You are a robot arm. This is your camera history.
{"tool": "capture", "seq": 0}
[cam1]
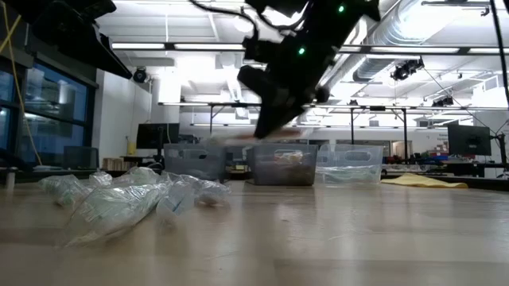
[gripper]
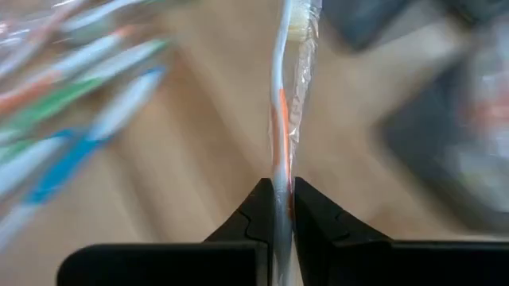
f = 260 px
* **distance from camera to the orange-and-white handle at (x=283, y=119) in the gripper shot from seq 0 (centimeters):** 11.8
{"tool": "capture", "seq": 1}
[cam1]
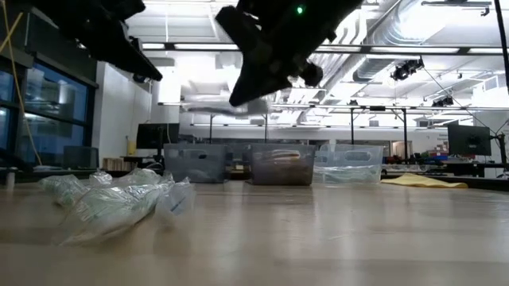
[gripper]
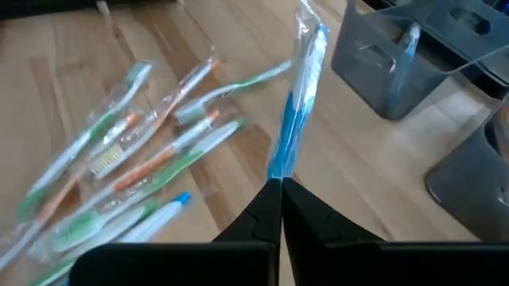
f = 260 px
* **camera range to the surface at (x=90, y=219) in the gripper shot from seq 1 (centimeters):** 19.1
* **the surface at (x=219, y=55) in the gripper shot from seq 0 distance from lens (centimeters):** 21.4
